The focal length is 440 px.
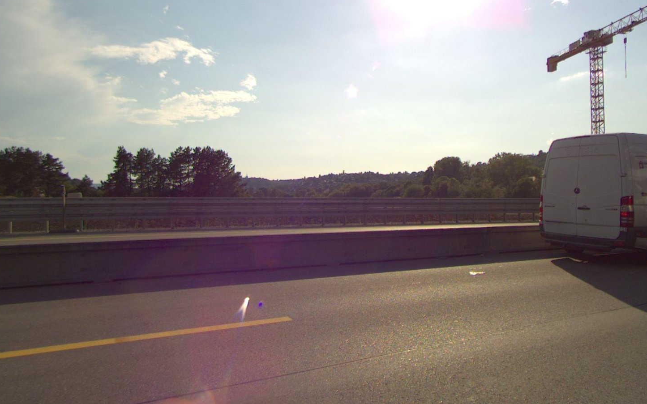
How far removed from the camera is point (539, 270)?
7.59m

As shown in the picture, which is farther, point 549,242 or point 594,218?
point 549,242

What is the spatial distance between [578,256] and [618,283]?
2777mm

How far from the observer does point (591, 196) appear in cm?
858

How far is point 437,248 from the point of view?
31.2ft

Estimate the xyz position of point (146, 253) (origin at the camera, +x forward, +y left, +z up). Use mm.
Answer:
(6965, 2809, -783)

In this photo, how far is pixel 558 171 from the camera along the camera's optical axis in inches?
361

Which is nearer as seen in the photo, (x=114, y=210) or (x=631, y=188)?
(x=631, y=188)

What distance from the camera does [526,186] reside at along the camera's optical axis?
985 cm

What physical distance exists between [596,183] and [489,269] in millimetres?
2742

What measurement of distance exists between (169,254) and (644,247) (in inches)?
431

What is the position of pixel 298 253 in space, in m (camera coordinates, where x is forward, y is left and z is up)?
(8.16, 0.47, -0.91)

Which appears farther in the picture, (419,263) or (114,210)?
(114,210)

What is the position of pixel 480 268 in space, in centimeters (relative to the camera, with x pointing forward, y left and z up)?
(804, -280, -114)

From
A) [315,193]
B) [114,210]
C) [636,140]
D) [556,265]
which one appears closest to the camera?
[556,265]

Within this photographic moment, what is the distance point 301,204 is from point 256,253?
33.3ft

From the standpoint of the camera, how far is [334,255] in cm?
845

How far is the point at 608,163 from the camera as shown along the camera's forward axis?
8.49 m

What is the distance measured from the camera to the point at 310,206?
713 inches

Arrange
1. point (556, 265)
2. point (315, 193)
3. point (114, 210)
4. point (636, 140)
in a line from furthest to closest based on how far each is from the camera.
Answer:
point (315, 193), point (114, 210), point (636, 140), point (556, 265)

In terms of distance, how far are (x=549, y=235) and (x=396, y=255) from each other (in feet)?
10.6

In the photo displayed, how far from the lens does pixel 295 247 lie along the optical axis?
8093 mm

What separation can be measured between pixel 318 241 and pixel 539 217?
4.87 m
